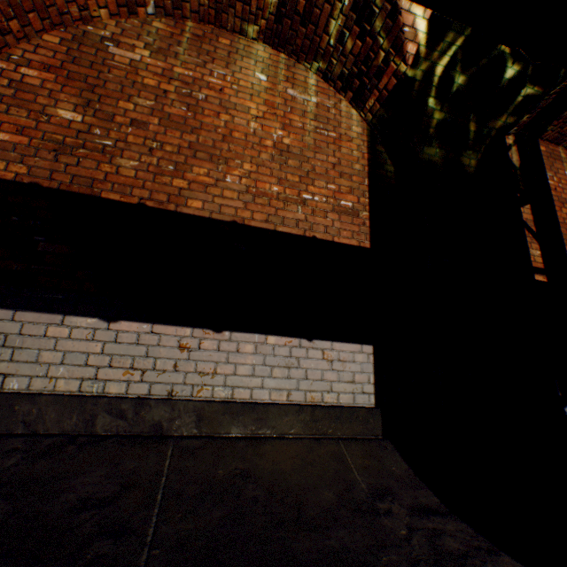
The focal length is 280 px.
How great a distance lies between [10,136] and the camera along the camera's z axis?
7.87 ft

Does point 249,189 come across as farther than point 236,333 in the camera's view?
Yes

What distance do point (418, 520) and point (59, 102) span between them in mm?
4259

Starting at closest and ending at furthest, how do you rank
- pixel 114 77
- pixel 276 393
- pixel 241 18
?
pixel 276 393 → pixel 114 77 → pixel 241 18

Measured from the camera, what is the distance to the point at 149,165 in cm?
266

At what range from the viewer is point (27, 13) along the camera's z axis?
2541 mm

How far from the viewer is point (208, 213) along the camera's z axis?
8.83 feet

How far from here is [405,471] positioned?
2064mm

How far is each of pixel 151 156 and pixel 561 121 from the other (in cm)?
573

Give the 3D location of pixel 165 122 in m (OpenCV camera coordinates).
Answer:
(-1.18, -1.61, 2.83)

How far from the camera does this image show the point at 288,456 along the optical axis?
1991 mm

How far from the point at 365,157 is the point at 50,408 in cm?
381

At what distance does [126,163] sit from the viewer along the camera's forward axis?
2.61 m

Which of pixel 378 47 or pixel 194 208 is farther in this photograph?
pixel 378 47

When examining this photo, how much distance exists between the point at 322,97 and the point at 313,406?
3.53 meters

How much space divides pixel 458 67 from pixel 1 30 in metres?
4.32

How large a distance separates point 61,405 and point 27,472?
439 millimetres

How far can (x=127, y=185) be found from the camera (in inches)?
101

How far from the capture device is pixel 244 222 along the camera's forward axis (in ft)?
9.07

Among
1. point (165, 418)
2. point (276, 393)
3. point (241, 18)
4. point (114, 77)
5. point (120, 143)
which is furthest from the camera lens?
point (241, 18)

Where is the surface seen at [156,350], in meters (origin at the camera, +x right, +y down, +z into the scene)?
(-1.01, 0.53, 2.25)

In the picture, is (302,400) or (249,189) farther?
(249,189)

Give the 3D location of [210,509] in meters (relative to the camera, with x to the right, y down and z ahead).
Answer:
(-0.39, 1.21, 1.51)
